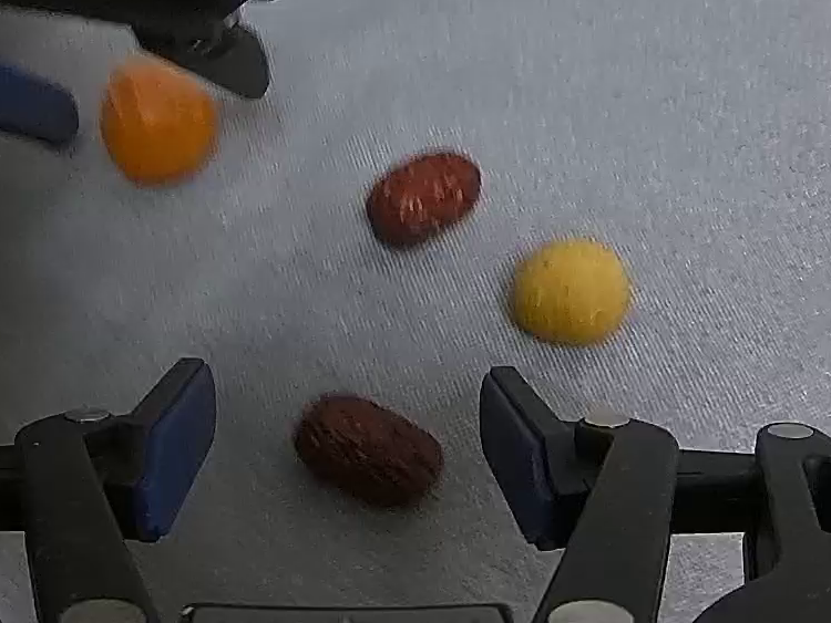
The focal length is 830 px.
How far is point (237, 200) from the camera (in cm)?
24.1
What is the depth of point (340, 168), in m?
0.244
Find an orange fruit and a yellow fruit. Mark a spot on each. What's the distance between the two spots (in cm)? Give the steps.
Orange fruit: pixel (155, 117), depth ≈ 23.1 cm
Yellow fruit: pixel (574, 292), depth ≈ 18.7 cm
Difference across the image ≈ 11.6 cm
Depth difference = 23.1 − 18.7 = 4.4 cm
Total distance = √(difference across the image² + depth difference²) = √(11.6² + 4.4²) = 12.4 cm
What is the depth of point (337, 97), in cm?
26.2
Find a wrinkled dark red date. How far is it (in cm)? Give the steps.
Location: (352, 442)
Opposite edges: (302, 418), (434, 484)
Apparent size = √((434 − 302)² + (484 − 418)²) = 148 px
Real size ≈ 3.2 cm
Depth = focal length × real size ÷ apparent size = 830 × 3.2 ÷ 148 = 17.9 cm
